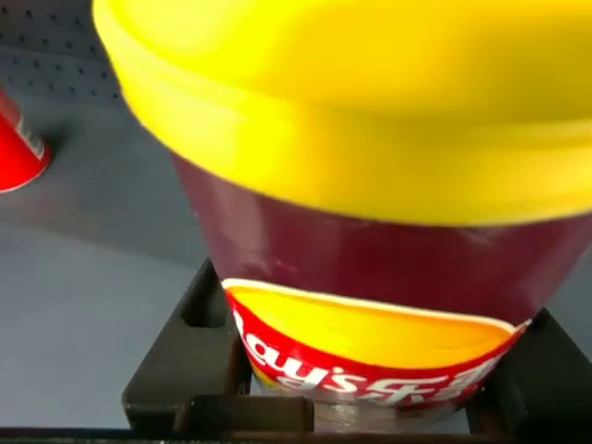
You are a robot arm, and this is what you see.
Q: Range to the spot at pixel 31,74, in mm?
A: Roughly 418 mm
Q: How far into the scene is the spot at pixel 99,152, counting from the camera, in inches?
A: Roughly 15.2 in
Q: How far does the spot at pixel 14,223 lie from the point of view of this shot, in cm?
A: Roughly 33.5 cm
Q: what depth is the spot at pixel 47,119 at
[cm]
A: Roughly 41.7 cm
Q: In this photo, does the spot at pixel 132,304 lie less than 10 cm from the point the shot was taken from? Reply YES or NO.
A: NO
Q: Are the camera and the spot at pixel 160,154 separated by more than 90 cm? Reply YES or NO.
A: NO
